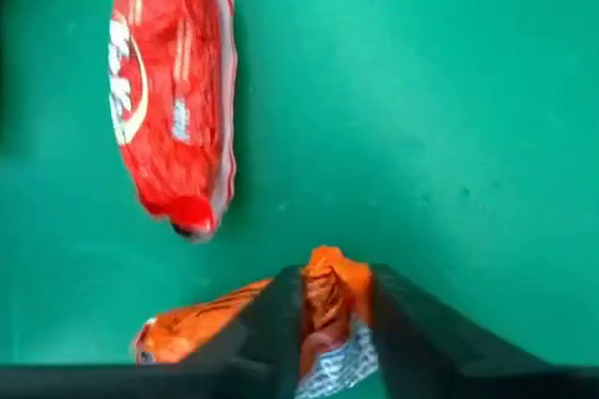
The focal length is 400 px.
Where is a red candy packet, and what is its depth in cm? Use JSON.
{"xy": [171, 32], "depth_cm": 10.6}
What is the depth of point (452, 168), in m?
0.112
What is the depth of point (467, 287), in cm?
11.2
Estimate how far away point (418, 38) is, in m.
0.113
